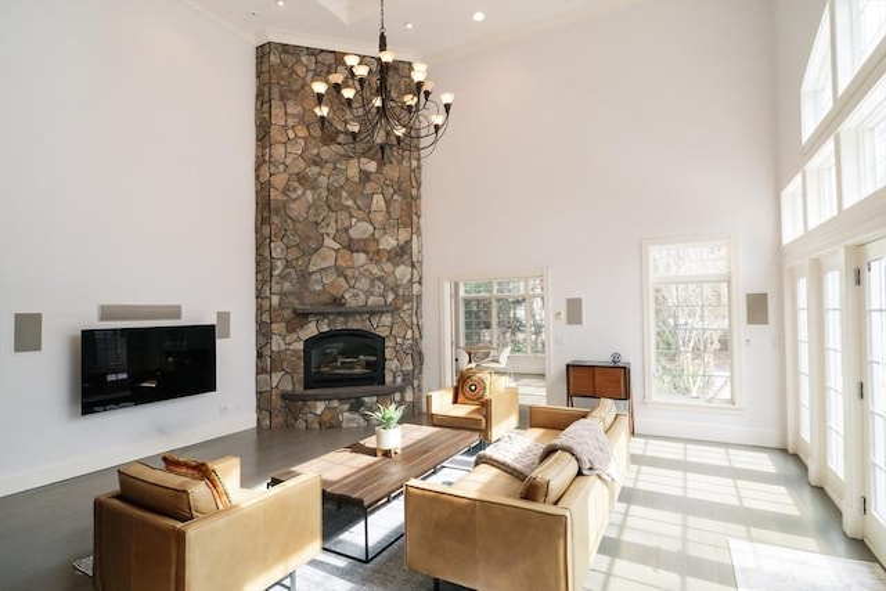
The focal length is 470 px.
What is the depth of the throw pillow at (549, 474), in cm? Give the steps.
Edge pixels: (570, 453), (526, 500)
Real size ≈ 32.1 cm
Size in the image = √((570 − 526)² + (500 − 453)²) = 64 px
Depth = focal length × real size / size in the image = 470 × 32.1 / 64 = 235.7 cm
